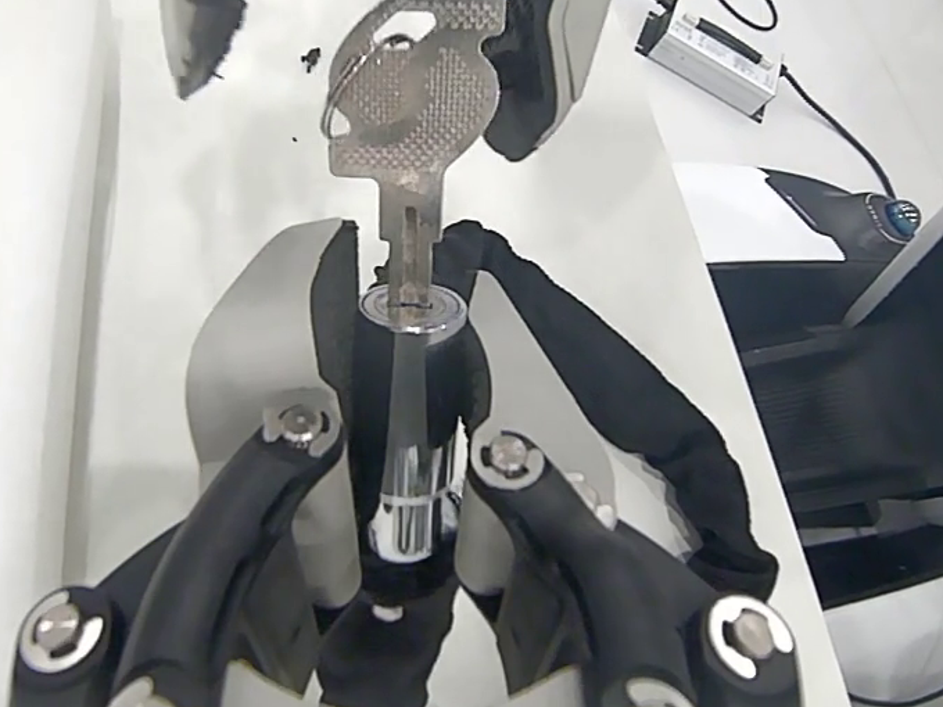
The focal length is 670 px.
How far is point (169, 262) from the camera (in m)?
0.237
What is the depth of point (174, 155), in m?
0.256
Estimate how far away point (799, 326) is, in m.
0.696
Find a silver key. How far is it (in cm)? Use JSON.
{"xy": [412, 106], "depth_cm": 9.6}
